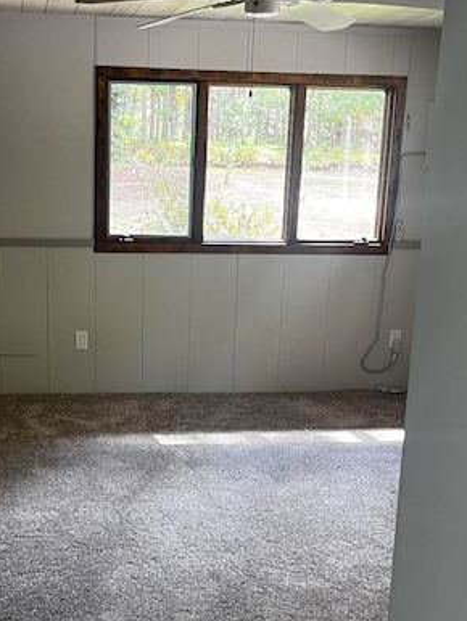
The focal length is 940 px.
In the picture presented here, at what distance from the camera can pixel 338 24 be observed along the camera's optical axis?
436cm

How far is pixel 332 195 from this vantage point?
6372mm

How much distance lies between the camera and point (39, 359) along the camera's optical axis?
6.02 m

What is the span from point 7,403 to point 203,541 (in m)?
2.41

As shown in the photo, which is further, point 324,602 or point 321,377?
point 321,377

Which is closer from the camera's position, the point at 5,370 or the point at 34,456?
the point at 34,456

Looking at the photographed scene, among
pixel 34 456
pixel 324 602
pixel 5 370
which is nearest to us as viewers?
pixel 324 602

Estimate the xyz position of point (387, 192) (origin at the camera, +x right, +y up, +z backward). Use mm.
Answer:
(993, 757, -6394)

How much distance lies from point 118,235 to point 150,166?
48 centimetres

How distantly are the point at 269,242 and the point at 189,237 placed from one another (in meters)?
0.54

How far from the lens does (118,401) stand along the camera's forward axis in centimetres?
599

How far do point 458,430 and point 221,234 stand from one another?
4891mm

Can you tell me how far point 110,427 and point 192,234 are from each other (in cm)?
143

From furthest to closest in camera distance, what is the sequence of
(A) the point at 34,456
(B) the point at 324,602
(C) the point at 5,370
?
1. (C) the point at 5,370
2. (A) the point at 34,456
3. (B) the point at 324,602

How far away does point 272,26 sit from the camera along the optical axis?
608cm

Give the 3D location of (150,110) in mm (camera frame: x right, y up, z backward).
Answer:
(-531, 1245, -6059)

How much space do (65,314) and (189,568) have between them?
2.80m

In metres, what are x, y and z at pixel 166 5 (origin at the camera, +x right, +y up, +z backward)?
(-0.38, 1.65, -5.34)

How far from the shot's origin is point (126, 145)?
19.8 feet

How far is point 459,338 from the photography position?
1369 mm

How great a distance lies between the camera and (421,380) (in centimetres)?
149

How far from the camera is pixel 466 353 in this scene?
135 centimetres
